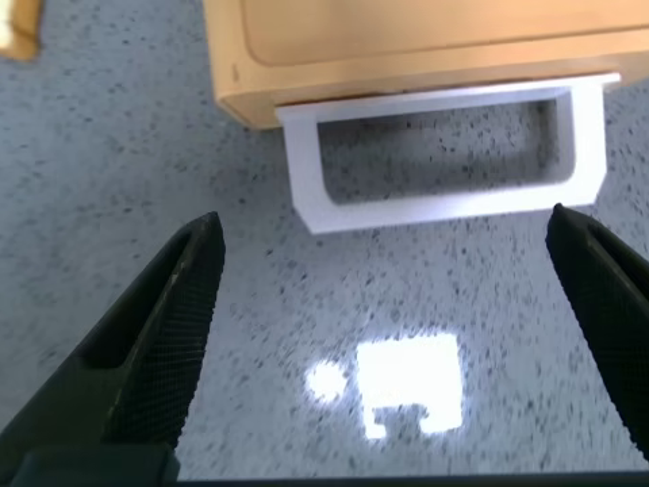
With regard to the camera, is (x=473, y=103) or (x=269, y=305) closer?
(x=473, y=103)

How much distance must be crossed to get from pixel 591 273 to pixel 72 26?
27.0 centimetres

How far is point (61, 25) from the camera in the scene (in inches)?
9.37

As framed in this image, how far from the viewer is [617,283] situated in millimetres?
84

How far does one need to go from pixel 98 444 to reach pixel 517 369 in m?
0.24

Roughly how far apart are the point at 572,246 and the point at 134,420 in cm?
9.9

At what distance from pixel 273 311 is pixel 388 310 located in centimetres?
6.4

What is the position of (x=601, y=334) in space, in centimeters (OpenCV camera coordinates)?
(6.0, 2.0, 9.1)

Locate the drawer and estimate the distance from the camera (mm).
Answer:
[468,46], 160 mm

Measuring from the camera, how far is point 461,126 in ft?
0.77

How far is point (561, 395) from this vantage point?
0.805 ft

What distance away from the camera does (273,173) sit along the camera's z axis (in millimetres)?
240

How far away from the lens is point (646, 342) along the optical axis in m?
0.07

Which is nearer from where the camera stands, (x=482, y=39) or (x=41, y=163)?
(x=482, y=39)

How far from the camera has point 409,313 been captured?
24.4cm

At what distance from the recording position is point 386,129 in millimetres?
236

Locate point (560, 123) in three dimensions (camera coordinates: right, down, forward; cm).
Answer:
(11.3, -5.7, 20.2)

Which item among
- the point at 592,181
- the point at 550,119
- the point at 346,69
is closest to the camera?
the point at 346,69
